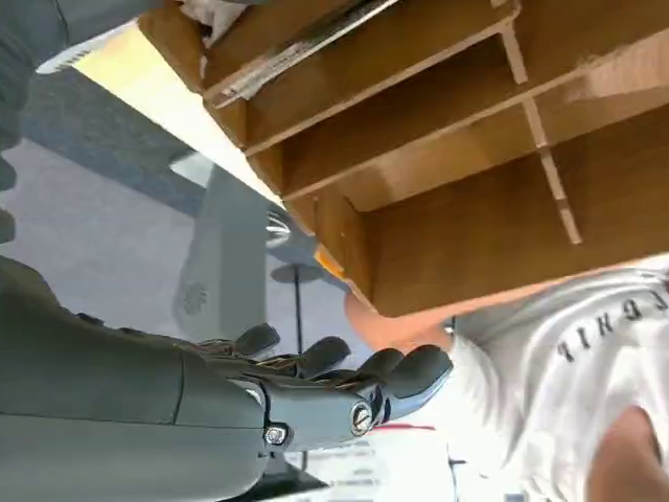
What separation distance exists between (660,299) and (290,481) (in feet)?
3.05

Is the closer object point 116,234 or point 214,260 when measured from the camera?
point 214,260

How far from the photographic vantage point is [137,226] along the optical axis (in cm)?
197.2

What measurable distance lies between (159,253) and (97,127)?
98.4 centimetres

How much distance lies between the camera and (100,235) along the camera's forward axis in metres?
2.02

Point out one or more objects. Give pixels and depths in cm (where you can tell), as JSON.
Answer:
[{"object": "box", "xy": [540, 156]}, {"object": "thin pale card", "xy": [302, 47], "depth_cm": 14.3}]

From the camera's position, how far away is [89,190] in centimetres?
167.5

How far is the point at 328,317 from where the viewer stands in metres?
3.66

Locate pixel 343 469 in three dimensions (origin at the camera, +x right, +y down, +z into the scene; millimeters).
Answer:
(102, 2635, 5429)

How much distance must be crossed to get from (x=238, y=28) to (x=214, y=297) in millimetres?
1163

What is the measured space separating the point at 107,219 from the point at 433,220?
6.378 feet

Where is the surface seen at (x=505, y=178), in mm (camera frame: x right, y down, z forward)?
(81, -35, 219)

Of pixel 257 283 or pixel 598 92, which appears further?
pixel 257 283

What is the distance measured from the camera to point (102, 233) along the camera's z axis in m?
2.00

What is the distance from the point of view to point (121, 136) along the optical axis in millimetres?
1415

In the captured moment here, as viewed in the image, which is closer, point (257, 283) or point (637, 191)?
point (637, 191)

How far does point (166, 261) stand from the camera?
2351 mm

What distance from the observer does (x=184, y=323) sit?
4.226ft
